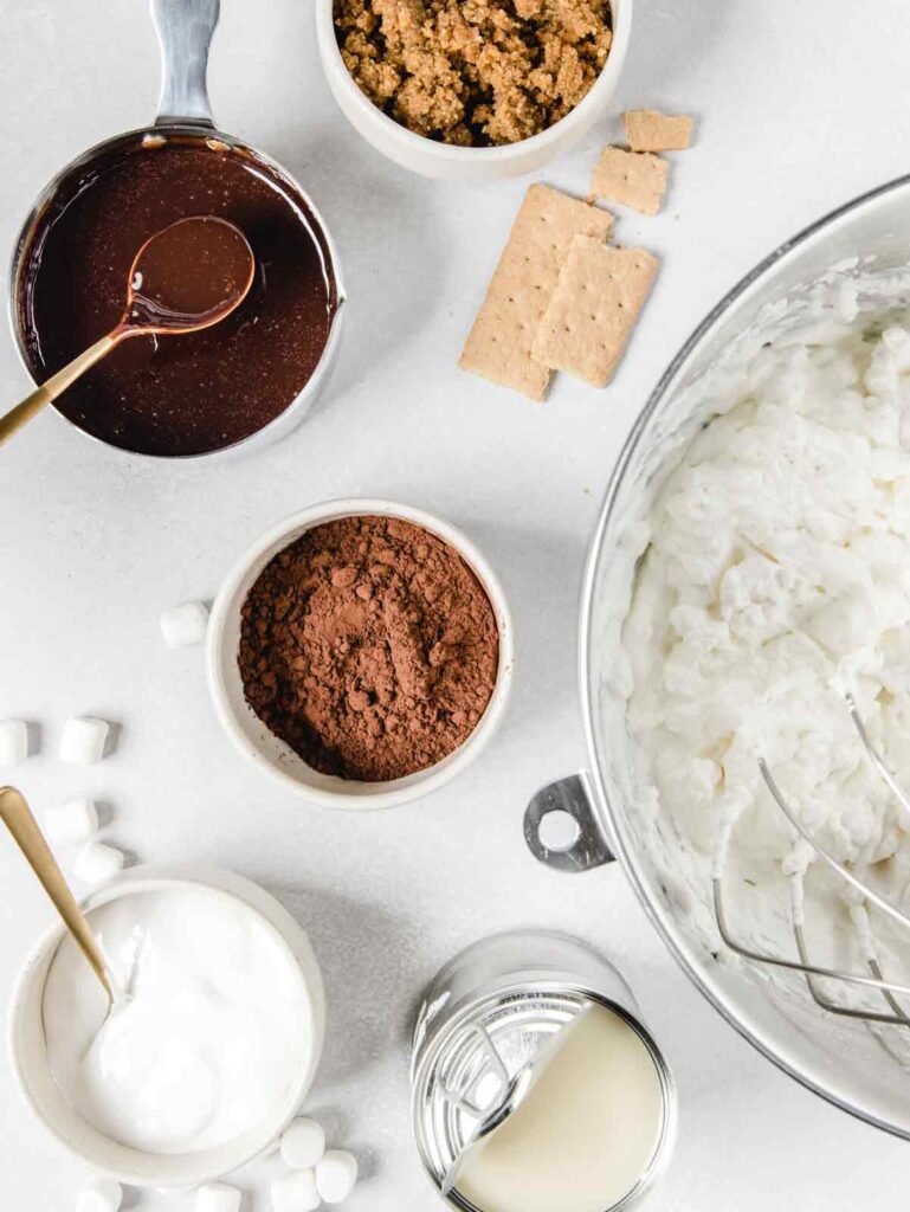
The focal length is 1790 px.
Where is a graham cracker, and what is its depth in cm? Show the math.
Position in the image: (528, 288)
Endpoints: (492, 380), (565, 195)
Apparent span = √((565 - 492)² + (380 - 195)²) = 199 px
Physical span ≈ 6.1 cm
Depth = focal length · physical span / apparent span = 1790 · 6.1 / 199 = 54.9 cm
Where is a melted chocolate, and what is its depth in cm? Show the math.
Position in the image: (189, 363)
Endpoints: (83, 167), (264, 424)
Apparent span = √((264 - 83)² + (424 - 167)²) = 314 px
Physical span ≈ 9.4 cm
Depth = focal length · physical span / apparent span = 1790 · 9.4 / 314 = 53.6 cm
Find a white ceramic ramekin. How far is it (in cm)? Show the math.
Position in the image: (103, 1145)
Endpoints: (62, 1145), (288, 914)
Apparent span = √((288 - 62)² + (1145 - 914)²) = 323 px
Physical span ≈ 9.6 cm
Depth = focal length · physical span / apparent span = 1790 · 9.6 / 323 = 53.2 cm
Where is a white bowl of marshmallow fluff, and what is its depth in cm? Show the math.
Position in the image: (169, 1026)
Endpoints: (68, 1148), (276, 901)
Apparent span = √((276 - 68)² + (1148 - 901)²) = 323 px
Physical span ≈ 9.8 cm
Depth = focal length · physical span / apparent span = 1790 · 9.8 / 323 = 54.3 cm
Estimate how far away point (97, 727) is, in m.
0.56
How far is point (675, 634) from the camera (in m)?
0.52
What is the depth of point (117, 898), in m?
0.54
